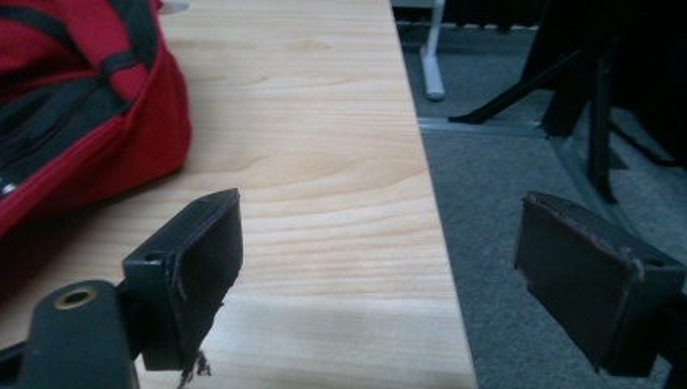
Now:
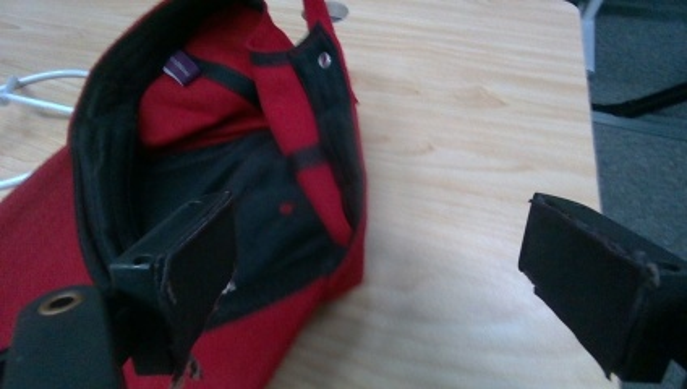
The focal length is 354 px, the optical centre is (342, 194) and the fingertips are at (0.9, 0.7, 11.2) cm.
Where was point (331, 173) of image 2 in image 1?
[145, 68]
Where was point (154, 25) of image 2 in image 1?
out of view
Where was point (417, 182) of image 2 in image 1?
[251, 100]
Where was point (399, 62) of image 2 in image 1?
[236, 32]
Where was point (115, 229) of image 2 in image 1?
out of view
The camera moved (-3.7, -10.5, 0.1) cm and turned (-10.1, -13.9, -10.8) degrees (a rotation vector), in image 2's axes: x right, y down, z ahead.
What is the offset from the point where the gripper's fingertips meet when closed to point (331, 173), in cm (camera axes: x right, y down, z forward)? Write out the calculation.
Match in image 1: (145, 68)
Lens distortion: small
With the camera's turn undone = (145, 68) rotated by (10.1, 13.9, 10.8) degrees = (265, -20)
Disparity in y = -20 - 173 = -193 px
Pixels from centre = -20 - 194 = -214 px
Depth = (focal length · move down - pixels from centre · move ahead) / disparity = (354 · (-10.5) - (-214) · 0.1) / (-193) = (-3717 - (-21.4)) / (-193) = -3695.6 / (-193) = 19.1 cm
Right of the camera = (x - centre x) · depth / focal length = (331 - 342) · 19.1 / 354 = -0.6 cm
Down from the camera = (y - centre y) · depth / focal length = (173 - 194) · 19.1 / 354 = -1.1 cm
From the fingertips = (right, down, depth) - fingertips = (-0.6, -1.1, 19.1) - (0.9, 0.7, 11.2) = (-1.5, -1.8, 7.9) cm
Would closing now pinch that exact spot? no
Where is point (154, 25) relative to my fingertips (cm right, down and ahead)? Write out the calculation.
Match in image 1: out of view, so can't triangulate
Depth by eye ≈ 21.8 cm
Right of the camera ≈ -11.7 cm
Down from the camera ≈ -10.5 cm
From the fingertips = (right, down, depth) - fingertips = (-11.7, -10.5, 21.8) - (0.9, 0.7, 11.2) = (-12.6, -11.2, 10.6) cm
Would closing now pinch that exact spot? no
